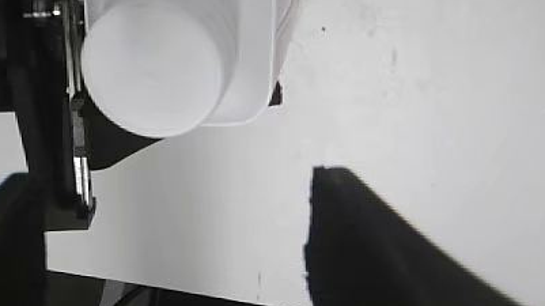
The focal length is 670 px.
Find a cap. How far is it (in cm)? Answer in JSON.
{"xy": [151, 67], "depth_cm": 16.8}
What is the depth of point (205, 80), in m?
0.17
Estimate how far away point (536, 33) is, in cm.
25.8
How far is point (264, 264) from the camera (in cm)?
33.5
